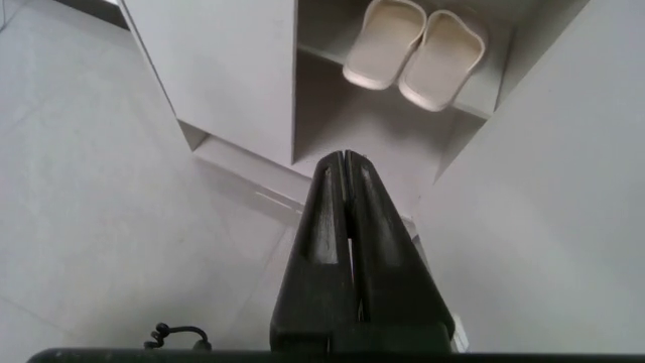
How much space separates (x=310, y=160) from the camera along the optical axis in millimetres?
619

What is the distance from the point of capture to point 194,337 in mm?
584

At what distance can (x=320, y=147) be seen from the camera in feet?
2.074

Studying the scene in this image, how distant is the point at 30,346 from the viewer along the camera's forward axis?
0.573 meters

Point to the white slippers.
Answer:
[442,61]
